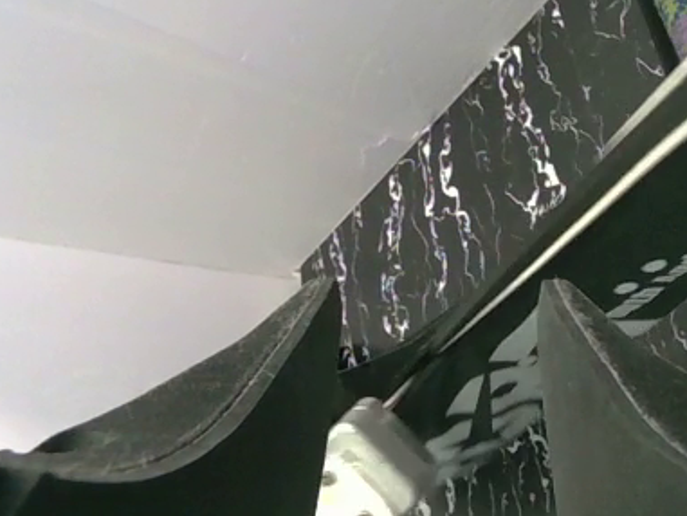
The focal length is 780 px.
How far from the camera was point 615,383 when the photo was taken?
92 millimetres

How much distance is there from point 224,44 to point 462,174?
0.29m

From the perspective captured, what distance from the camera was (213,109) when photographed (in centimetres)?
89.7

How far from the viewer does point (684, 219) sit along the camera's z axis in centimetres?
30.2

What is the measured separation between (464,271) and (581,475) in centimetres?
72.4

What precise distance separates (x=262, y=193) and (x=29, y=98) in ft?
0.98

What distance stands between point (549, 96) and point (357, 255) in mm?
385

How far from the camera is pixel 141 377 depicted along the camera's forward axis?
106.8cm

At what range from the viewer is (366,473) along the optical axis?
286 mm

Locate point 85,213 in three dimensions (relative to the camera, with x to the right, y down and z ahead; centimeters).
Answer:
(-32.8, -6.0, 105.6)

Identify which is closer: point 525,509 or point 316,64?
point 525,509

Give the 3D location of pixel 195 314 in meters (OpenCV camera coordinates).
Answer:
(-0.203, 0.078, 1.146)

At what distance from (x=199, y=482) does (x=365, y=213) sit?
0.98m

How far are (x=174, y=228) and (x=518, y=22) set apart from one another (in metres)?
0.55

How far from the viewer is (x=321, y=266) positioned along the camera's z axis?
113.1 centimetres

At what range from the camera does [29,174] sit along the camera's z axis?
98.2 centimetres

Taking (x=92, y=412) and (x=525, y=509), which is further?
(x=92, y=412)

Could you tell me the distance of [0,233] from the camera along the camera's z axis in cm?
107.6

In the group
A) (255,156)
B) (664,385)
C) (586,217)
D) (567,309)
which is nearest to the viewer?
(664,385)

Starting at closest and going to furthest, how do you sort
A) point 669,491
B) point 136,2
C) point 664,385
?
point 669,491, point 664,385, point 136,2

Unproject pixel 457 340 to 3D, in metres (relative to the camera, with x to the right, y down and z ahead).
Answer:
(0.048, 0.034, 0.327)

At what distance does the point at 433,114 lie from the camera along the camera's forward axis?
36.03 inches

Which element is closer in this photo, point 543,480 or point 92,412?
point 543,480
